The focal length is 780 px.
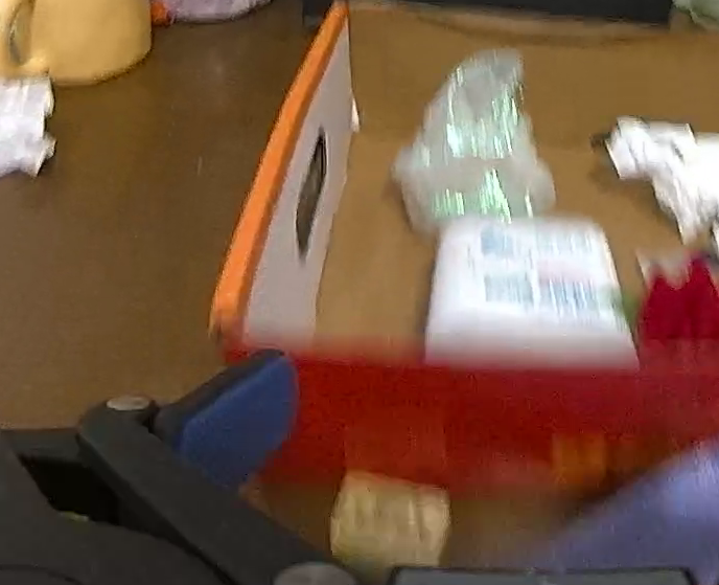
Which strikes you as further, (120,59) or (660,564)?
(120,59)

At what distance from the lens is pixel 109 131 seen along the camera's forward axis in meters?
0.418

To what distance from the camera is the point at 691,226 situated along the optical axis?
0.325 m

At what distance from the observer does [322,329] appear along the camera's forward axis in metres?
0.300

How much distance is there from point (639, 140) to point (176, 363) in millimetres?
224

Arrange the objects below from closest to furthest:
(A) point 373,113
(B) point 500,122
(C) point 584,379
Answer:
(C) point 584,379, (B) point 500,122, (A) point 373,113

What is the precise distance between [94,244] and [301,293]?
12.0 centimetres

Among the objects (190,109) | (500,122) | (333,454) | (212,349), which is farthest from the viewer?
(190,109)

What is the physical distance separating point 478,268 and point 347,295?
0.073 m

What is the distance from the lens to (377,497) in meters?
0.227

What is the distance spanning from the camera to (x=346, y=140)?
14.97 inches

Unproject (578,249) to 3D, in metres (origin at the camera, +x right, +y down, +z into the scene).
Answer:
(0.075, -0.014, 0.261)

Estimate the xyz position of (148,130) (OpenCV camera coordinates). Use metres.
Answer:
(-0.119, -0.085, 0.418)

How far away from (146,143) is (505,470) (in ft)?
0.899

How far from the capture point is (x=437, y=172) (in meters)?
0.312

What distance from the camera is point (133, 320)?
0.304 metres

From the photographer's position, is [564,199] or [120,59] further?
[120,59]

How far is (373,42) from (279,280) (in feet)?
0.572

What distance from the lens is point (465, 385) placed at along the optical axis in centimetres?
19.3

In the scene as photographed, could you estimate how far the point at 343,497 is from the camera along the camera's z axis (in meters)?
0.228

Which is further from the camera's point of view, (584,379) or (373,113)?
(373,113)

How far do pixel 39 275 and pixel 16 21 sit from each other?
0.669 ft

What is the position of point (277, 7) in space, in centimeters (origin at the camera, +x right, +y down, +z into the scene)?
(-6.6, -20.5, 55.0)
